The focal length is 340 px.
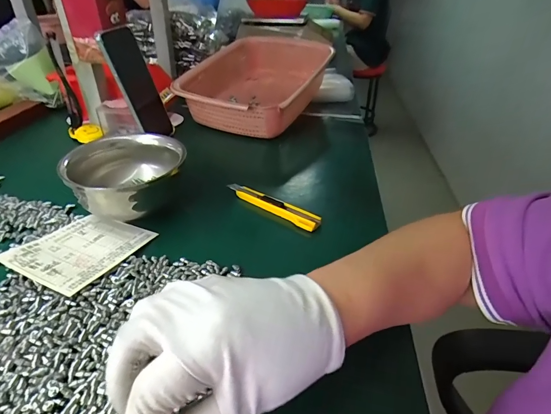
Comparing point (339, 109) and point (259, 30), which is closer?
point (339, 109)

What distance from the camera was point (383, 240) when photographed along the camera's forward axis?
0.974 feet

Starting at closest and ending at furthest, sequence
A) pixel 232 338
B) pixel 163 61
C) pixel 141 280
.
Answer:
pixel 232 338
pixel 141 280
pixel 163 61

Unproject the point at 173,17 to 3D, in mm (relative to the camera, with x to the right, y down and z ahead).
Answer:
(-223, -411, 743)

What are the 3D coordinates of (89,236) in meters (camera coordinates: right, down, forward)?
(-0.191, 0.030, 0.351)

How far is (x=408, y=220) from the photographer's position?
8.236ft

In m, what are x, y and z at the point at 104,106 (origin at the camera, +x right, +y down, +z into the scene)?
(-0.262, -0.154, 0.525)

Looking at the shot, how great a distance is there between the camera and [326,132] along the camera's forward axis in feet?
1.953

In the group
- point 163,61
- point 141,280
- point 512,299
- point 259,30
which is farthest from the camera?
point 259,30

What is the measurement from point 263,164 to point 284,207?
0.197 meters

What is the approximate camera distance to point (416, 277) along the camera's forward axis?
0.251m

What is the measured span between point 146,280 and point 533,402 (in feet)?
0.997

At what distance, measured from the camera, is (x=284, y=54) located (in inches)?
27.97

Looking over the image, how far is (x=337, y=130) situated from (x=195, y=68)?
15.54 inches

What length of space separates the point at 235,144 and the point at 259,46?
25.5 centimetres

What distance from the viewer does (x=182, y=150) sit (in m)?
0.389

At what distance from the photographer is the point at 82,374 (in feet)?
0.782

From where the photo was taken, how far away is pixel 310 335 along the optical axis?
0.590 ft

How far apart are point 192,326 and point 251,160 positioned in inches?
17.35

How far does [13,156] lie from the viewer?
24.20 inches

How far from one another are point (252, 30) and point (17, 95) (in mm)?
701

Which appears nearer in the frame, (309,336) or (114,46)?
(309,336)

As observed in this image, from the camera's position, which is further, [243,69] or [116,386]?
[243,69]
